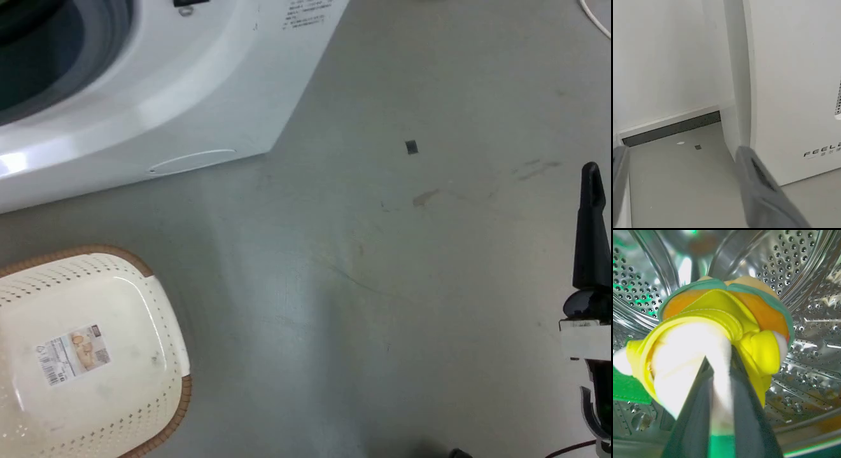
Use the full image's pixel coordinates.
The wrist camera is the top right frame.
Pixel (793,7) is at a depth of 41.9 cm.
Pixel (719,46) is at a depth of 53.4 cm.
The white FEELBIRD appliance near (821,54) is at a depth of 47.5 cm.
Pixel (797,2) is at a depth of 41.7 cm.
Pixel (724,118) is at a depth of 68.4 cm.
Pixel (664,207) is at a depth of 64.7 cm.
